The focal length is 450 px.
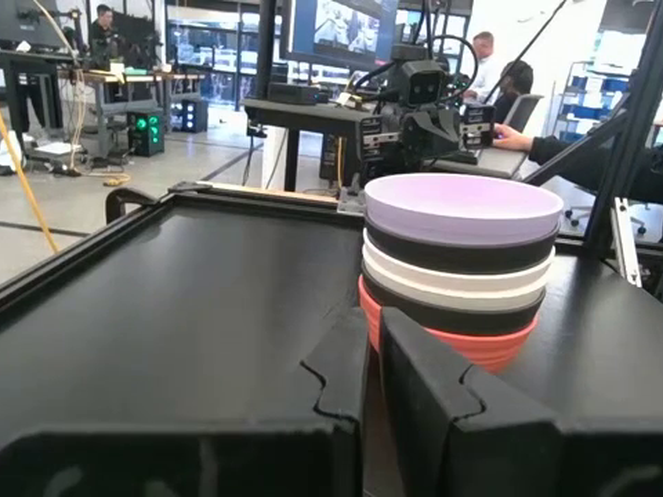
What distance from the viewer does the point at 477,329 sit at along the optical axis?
0.310 metres

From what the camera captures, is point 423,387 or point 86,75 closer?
point 423,387

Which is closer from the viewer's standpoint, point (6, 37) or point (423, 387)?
point (423, 387)

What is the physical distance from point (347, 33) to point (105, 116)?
385.0cm

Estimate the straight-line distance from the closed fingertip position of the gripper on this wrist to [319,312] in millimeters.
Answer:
377

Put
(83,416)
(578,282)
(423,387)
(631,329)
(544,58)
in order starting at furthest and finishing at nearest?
(544,58) > (578,282) > (631,329) > (83,416) > (423,387)

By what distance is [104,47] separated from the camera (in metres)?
4.246

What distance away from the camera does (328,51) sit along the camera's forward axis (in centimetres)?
132.6

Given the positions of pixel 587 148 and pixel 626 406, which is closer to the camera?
pixel 626 406

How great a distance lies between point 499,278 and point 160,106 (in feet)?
17.567

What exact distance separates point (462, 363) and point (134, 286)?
484 millimetres

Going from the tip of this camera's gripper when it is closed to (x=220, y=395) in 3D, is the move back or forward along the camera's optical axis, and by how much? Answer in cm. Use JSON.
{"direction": "forward", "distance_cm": 23.7}

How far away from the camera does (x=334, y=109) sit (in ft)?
4.369

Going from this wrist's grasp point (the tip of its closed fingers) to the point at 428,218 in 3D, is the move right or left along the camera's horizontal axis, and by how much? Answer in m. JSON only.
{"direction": "right", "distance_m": 0.053}

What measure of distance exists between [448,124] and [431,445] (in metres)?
0.536

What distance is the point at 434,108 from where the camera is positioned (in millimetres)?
572

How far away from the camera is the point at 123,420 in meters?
0.312

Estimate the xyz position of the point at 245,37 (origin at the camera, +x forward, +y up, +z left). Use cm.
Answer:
(519.7, 244.4, 100.0)

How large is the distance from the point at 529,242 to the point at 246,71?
5550 mm

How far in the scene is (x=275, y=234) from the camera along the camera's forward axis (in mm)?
693

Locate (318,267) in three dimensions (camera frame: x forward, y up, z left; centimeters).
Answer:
(59.8, -2.5, 1.7)

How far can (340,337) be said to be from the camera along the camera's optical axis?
0.279 ft

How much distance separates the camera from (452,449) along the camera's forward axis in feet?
0.198

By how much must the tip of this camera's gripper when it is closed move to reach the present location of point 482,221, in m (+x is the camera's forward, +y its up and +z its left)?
(0.174, 0.037, -0.085)

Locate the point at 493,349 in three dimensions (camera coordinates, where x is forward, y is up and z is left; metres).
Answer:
(0.316, -0.072, -0.116)

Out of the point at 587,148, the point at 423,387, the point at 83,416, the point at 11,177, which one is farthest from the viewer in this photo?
the point at 11,177

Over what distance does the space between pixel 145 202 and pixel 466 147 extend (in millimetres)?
497
